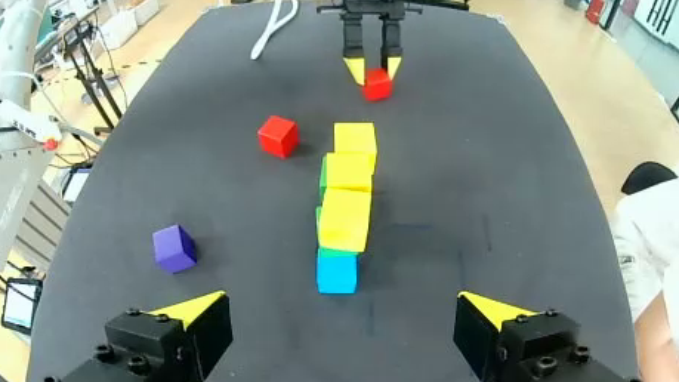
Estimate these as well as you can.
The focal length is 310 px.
[request] If a line-scan sensor read this frame column by column starting from the left edge, which would it capture first, the blue cube at (336, 265) or the purple cube at (175, 250)?
a: the purple cube
b: the blue cube
[reply] a
[request] If every pixel's y is replaced by the image height minus y, which side of the yellow cube at (346, 209) does the purple cube at (175, 250) land on, right or left?
a: right
b: left
[reply] b
